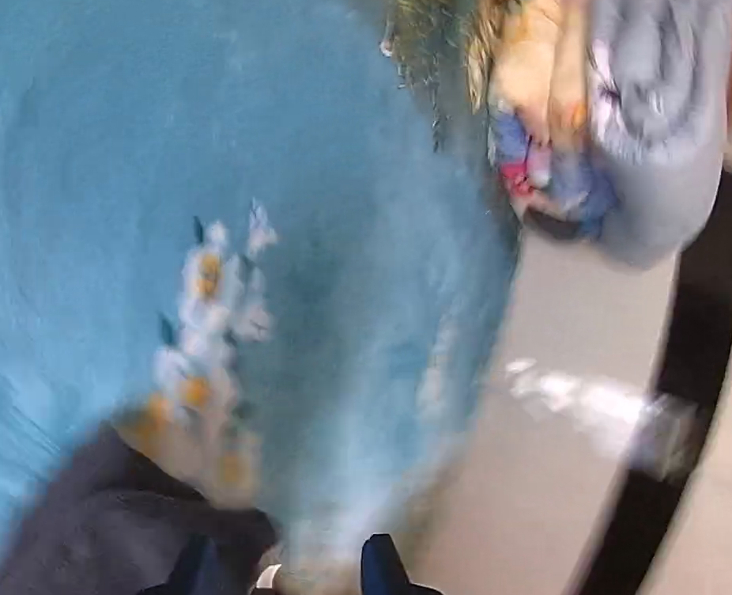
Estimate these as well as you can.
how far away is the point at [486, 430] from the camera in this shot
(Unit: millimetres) 1582 mm.
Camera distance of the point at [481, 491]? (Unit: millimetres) 1572 mm.
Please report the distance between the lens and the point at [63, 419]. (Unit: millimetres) 169 mm.
